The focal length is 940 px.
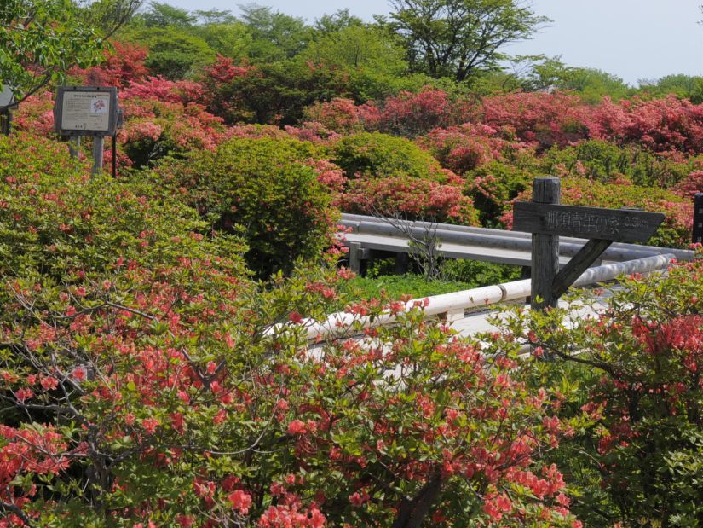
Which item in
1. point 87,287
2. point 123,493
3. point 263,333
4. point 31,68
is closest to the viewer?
point 123,493

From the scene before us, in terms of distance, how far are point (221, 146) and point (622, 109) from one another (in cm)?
1718

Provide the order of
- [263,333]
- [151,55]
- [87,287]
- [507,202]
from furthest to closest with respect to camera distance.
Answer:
[151,55], [507,202], [87,287], [263,333]

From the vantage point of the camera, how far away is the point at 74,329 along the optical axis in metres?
4.40

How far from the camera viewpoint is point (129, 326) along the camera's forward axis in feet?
13.7

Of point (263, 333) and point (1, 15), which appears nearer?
point (263, 333)

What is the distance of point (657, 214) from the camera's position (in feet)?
21.0

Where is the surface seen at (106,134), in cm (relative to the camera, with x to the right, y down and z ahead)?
(-325, -172, 1253)

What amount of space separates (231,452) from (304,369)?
438 millimetres

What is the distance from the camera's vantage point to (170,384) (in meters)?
3.26

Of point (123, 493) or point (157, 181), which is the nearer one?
point (123, 493)

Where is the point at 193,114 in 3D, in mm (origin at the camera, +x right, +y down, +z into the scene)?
(-4628, -4352, 27630)

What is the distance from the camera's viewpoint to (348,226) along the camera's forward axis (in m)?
14.4

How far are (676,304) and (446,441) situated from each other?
1899 mm

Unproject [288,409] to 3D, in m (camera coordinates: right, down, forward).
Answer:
(-0.21, 0.49, 3.19)

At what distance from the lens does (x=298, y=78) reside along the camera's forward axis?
101 ft

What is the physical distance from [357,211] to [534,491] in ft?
45.1

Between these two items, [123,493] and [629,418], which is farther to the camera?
[629,418]

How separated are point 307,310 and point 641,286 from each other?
1652 millimetres

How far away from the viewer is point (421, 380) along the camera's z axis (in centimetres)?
317

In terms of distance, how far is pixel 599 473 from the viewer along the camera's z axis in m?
4.07

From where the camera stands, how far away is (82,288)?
15.9 feet

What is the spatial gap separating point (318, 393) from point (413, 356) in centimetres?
38
